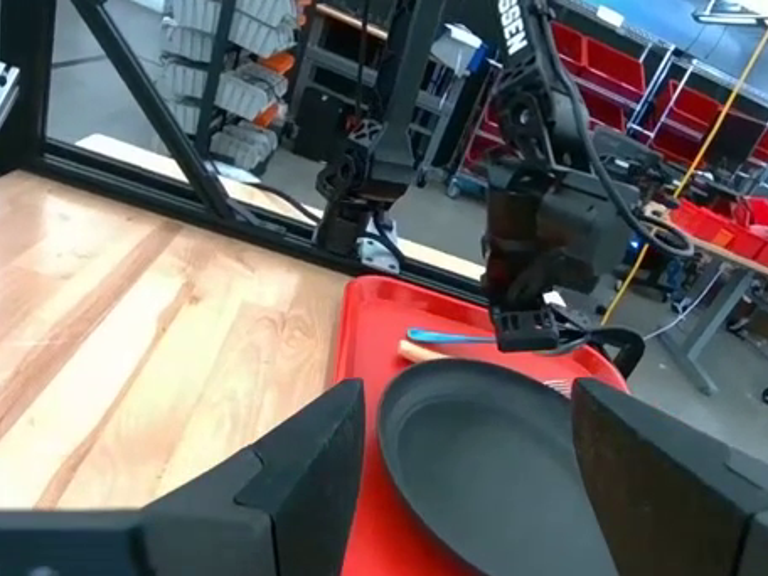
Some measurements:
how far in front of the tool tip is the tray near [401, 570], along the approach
16 cm.
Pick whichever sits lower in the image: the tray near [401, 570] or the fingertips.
The tray near [401, 570].
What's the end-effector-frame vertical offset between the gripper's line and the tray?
Down: 21 cm.
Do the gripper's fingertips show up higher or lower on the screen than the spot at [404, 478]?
Higher.
